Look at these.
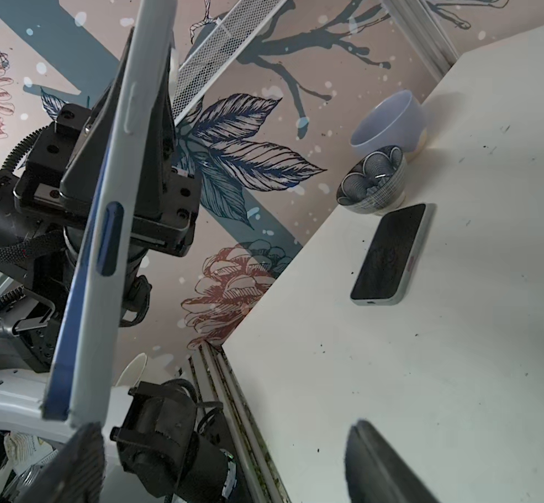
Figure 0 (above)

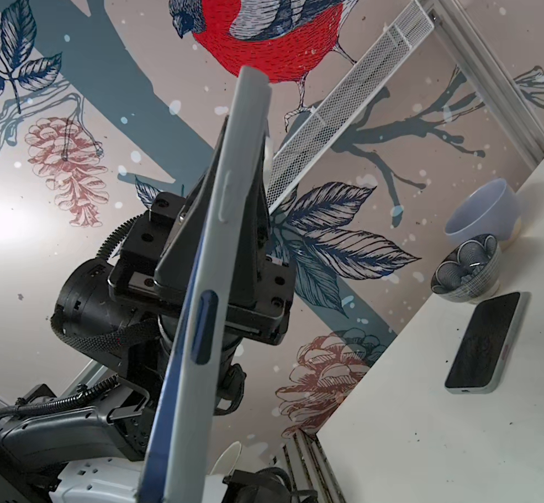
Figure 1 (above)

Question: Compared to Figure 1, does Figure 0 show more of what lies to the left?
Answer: no

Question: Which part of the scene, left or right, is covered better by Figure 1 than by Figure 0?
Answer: left

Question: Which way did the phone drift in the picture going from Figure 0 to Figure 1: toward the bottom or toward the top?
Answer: toward the bottom

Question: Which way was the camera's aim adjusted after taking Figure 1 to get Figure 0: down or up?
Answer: down

